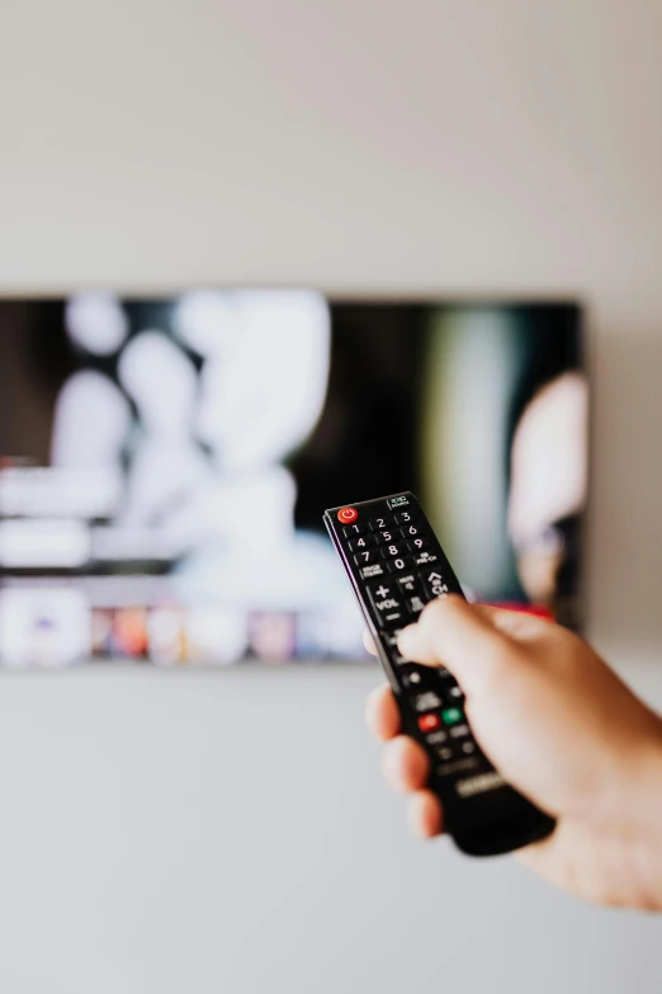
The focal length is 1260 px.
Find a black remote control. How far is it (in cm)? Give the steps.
Pixel: (429, 693)
Edge pixels: (363, 500), (497, 851)
Span in the image = √((497 - 363)² + (851 - 500)²) = 376 px
Physical span ≈ 18.0 cm
Depth = focal length × physical span / span in the image = 1260 × 18.0 / 376 = 60.3 cm
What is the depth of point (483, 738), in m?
0.589
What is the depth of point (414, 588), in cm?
63.0
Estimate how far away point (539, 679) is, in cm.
56.5
